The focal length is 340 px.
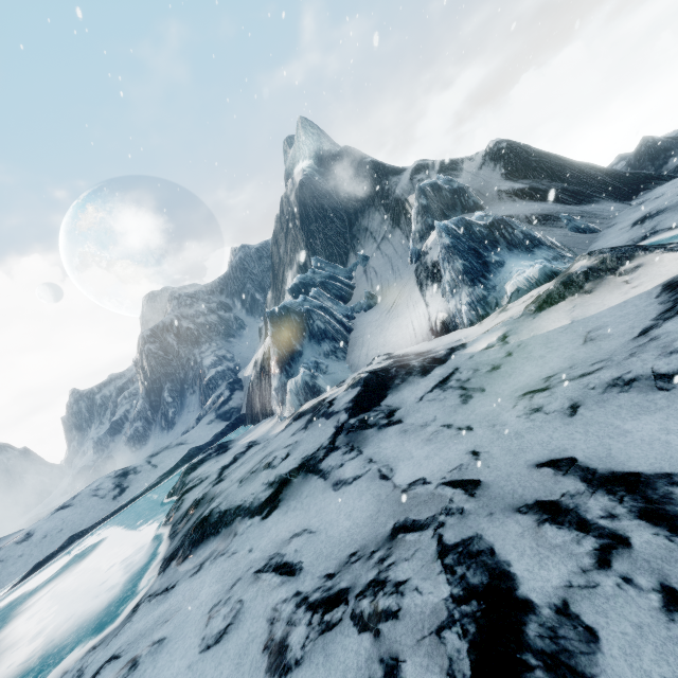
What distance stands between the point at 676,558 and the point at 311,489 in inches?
285

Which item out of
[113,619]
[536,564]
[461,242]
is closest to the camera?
[536,564]

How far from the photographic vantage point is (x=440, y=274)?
21.4m

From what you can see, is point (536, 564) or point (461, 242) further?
point (461, 242)

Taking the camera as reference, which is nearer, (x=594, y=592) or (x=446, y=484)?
(x=594, y=592)

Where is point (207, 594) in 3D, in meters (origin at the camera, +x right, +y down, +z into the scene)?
(-2.73, 5.30, 7.03)

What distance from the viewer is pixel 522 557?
364cm

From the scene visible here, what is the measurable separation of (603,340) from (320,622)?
321 inches

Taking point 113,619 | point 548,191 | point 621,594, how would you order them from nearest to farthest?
1. point 621,594
2. point 113,619
3. point 548,191

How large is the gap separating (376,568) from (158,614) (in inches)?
239

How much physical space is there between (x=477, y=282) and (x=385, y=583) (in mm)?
16775

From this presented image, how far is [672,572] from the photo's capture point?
291 centimetres

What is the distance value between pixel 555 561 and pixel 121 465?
68942 millimetres

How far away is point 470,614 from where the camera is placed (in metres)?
3.23

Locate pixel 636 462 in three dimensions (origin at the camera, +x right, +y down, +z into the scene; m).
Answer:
(3.87, 1.61, 4.41)

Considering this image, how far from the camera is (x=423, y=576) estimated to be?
3965 millimetres

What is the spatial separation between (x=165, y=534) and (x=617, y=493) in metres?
16.1

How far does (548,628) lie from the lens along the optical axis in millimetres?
2889

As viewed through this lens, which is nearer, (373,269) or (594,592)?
(594,592)

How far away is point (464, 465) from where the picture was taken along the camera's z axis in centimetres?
616

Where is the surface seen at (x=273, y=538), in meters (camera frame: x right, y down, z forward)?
(-1.49, 4.58, 7.77)

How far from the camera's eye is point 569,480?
14.8 feet

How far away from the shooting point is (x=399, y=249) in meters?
32.7
